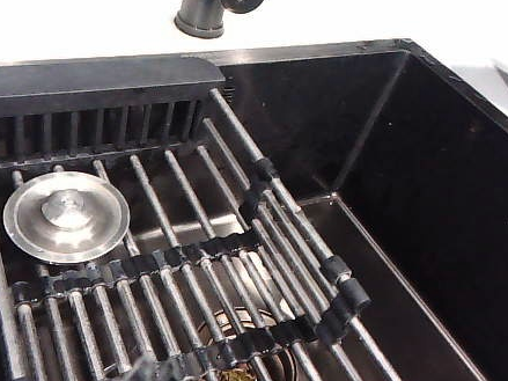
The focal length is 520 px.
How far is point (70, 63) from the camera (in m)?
0.410
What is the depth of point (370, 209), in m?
0.621
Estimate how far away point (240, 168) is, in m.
0.418
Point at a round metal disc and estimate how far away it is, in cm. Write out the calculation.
Position in the image: (67, 215)
Opposite edges: (4, 217), (129, 217)
Size in the image = 129 - 4 = 125 px
Real size: about 8.5 cm
Depth = focal length * real size / size in the image = 520 * 8.5 / 125 = 35.4 cm
